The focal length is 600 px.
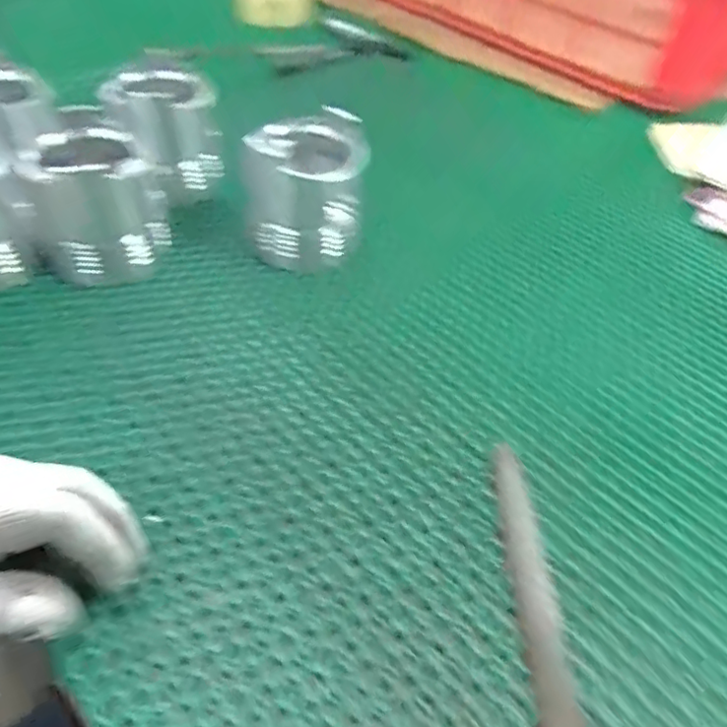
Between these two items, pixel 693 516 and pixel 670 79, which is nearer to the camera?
pixel 693 516

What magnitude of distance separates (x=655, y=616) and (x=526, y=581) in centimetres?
7.0

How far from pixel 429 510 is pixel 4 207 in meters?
0.342

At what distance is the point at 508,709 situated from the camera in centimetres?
27.8

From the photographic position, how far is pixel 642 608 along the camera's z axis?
317 mm

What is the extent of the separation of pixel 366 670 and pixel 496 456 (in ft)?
0.484

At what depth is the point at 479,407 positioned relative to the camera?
0.398 meters

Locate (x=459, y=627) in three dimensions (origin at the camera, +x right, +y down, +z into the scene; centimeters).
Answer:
(4.8, 13.3, 30.2)

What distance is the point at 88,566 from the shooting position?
0.886 feet

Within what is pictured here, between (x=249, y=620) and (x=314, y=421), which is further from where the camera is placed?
(x=314, y=421)

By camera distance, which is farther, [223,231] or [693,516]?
[223,231]

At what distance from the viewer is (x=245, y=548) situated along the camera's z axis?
32.2 centimetres

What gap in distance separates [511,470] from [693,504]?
0.111m

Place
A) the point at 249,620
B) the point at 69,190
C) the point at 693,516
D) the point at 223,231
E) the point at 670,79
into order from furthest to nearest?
the point at 670,79 > the point at 223,231 > the point at 69,190 > the point at 693,516 > the point at 249,620

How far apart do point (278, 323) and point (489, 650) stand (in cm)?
25.0

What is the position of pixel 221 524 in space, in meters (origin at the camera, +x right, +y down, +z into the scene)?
(-0.078, 0.088, 0.328)

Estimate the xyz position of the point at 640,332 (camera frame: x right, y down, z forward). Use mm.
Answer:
(214, -24, 463)

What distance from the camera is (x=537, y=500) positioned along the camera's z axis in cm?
35.2

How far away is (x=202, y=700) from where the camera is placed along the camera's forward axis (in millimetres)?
272

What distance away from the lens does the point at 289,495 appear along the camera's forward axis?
0.344 m

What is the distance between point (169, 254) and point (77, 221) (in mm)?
67

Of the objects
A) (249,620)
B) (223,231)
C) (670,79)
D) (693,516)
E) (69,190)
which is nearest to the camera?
(249,620)

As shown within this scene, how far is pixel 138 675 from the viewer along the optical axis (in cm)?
27.7
